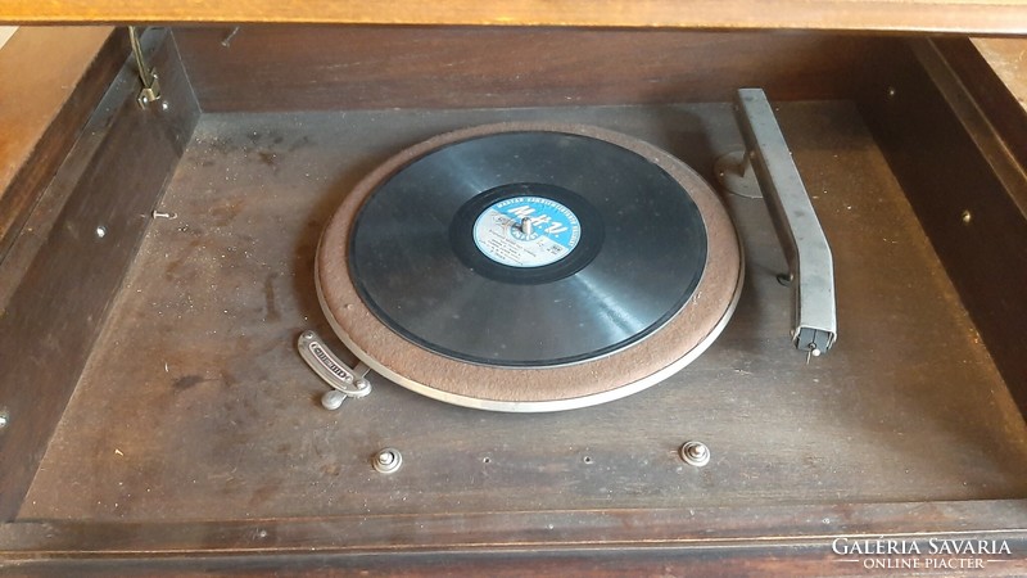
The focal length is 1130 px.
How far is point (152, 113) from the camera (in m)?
0.91
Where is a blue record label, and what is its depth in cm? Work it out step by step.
Pixel: (526, 231)
Edge pixels: (474, 233), (580, 230)
Size in the image = √((580 − 474)² + (233 − 230)²) = 106 px
Actual size ≈ 7.9 cm
Distance from the camera = focal length × actual size / size in the image = 1130 × 7.9 / 106 = 84.2 cm
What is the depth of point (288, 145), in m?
0.97
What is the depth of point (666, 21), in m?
0.70
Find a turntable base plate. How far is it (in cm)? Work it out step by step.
Pixel: (533, 378)
Edge pixels: (317, 278), (741, 278)
Size in the image = 741 − 317 = 424 px
Actual size ≈ 28.8 cm
Distance from the camera = focal length × actual size / size in the image = 1130 × 28.8 / 424 = 76.8 cm
